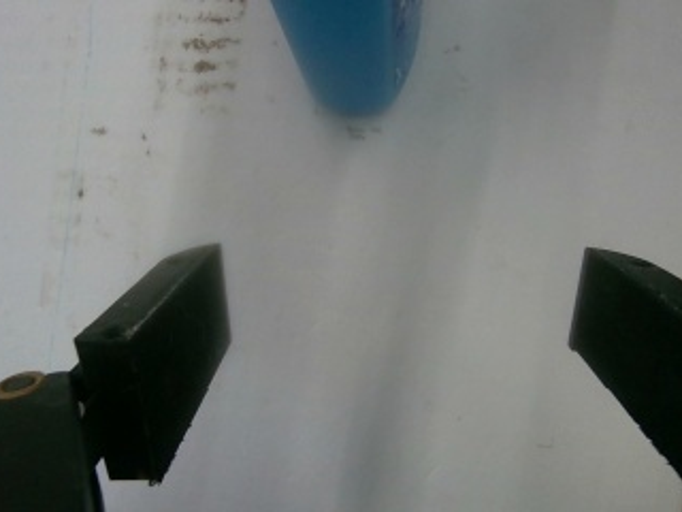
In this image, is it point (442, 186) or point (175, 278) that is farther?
point (442, 186)

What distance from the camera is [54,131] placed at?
23.1cm

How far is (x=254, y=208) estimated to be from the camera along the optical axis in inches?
8.65

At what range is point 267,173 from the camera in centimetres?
22.0

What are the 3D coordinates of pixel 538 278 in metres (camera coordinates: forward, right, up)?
(0.206, 0.089, -0.010)

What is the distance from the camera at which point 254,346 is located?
0.713 ft

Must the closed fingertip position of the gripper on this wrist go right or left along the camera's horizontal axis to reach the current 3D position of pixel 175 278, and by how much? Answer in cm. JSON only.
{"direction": "left", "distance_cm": 4.3}

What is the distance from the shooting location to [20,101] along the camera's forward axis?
23.4 centimetres

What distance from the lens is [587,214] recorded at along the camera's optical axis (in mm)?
205

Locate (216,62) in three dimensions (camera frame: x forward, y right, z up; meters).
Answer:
(0.224, -0.060, 0.093)

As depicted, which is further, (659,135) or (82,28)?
(82,28)

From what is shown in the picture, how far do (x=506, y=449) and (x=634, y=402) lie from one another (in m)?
0.138

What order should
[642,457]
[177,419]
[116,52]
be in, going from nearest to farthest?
[177,419] < [642,457] < [116,52]

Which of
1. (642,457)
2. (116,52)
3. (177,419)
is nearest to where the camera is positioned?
(177,419)

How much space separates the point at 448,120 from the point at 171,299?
16.9cm

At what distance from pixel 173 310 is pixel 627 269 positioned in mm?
82

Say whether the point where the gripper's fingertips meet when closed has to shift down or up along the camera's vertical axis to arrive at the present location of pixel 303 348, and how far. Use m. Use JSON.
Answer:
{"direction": "down", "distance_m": 0.035}

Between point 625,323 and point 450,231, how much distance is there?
129 millimetres

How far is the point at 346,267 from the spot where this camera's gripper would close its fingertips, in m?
0.102

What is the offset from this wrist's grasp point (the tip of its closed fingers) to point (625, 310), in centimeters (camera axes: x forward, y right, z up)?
(-3.0, 4.0, -0.2)

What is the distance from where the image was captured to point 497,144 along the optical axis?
0.687ft

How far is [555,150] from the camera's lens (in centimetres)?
20.7

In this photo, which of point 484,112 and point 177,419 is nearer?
point 177,419

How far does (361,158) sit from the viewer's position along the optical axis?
21.5cm

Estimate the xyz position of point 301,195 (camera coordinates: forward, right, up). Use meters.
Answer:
(0.218, -0.018, 0.028)

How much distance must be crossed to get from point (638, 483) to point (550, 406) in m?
0.050
